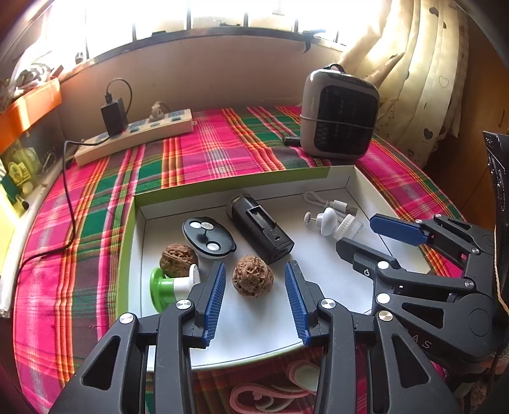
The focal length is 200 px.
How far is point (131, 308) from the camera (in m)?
0.108
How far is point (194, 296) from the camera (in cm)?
8.4
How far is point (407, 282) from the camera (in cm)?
7.8
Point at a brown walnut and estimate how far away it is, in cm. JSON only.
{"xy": [253, 280], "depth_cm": 12.1}
